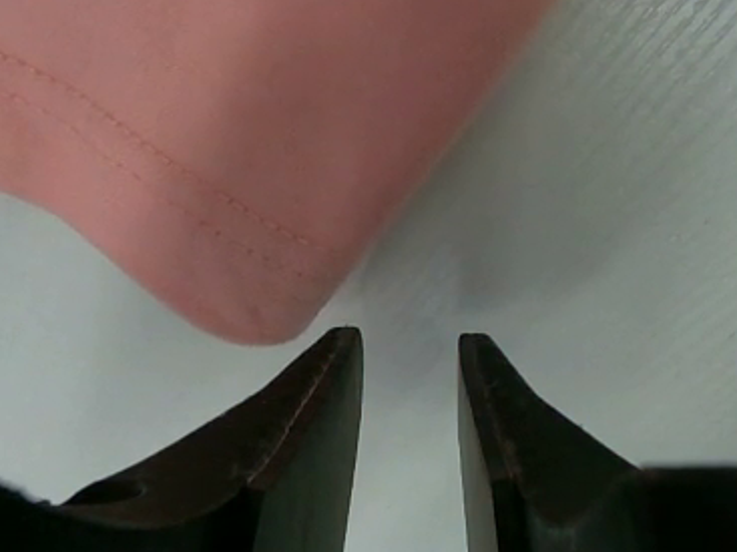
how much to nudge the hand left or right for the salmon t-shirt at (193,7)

Left 3.4 centimeters.

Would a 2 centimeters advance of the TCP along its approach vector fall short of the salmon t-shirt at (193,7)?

Yes.

